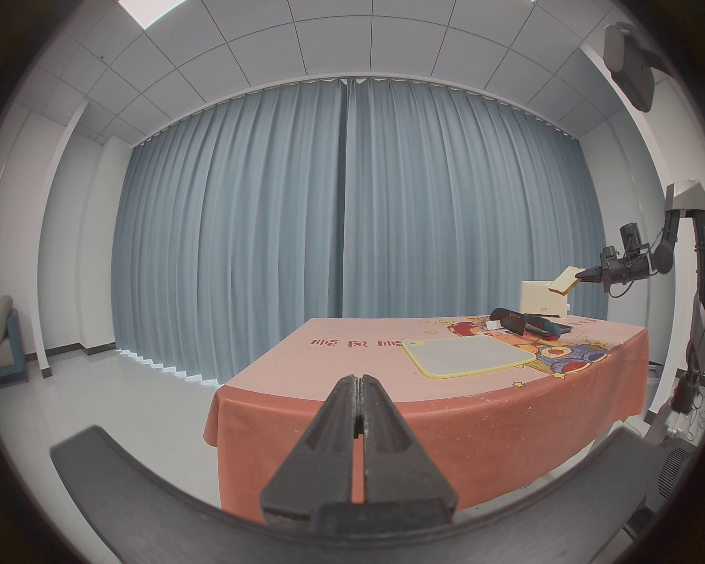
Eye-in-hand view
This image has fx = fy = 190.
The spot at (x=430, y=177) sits 125 cm from the camera.
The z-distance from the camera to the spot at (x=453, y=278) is 125 cm.
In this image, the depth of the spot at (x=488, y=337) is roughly 43 cm.
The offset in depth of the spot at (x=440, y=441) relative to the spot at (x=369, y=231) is -108 cm.
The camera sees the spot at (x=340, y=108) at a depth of 126 cm.
